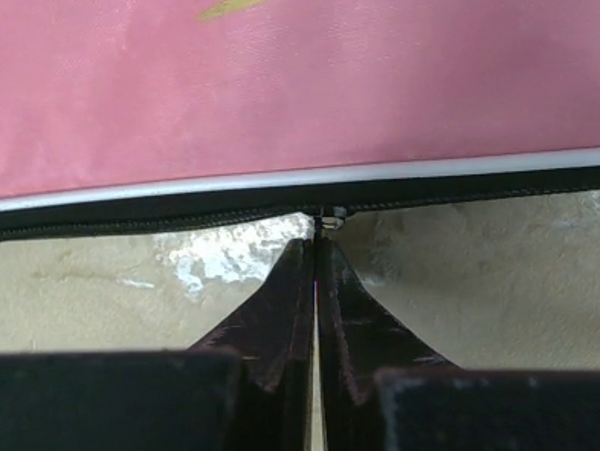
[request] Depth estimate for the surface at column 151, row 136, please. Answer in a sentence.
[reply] It's 15 cm away.
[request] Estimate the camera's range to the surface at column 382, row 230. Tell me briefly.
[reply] About 15 cm from the camera.
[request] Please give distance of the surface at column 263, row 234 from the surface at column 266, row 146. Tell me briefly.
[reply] approx 3 cm
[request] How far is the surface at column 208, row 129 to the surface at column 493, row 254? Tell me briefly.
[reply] roughly 7 cm
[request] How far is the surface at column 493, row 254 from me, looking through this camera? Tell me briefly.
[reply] Close to 14 cm.
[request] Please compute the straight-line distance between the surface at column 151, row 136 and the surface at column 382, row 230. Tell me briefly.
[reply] Around 6 cm, point to point.
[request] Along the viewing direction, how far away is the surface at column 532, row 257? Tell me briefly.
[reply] Looks like 14 cm.
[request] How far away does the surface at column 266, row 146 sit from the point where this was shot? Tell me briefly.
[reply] Close to 14 cm.
